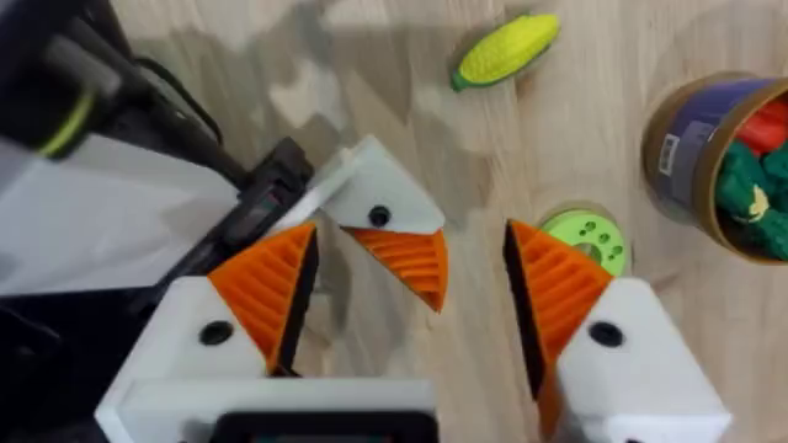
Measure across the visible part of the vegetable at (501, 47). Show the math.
Actual span ~ 3.6 cm
Opposite edges: (491, 32), (518, 72)
Apparent span = sqrt((518 - 491)**2 + (72 - 32)**2) = 48 px
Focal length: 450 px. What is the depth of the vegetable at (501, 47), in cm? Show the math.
Distance = focal length * actual span / apparent span = 450 * 3.6 / 48 = 33.8 cm
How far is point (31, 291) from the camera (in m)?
0.140
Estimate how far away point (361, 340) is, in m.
0.446
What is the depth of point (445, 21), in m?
0.353
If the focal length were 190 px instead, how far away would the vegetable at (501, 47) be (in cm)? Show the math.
Distance = focal length * actual span / apparent span = 190 * 3.6 / 48 = 14.2 cm
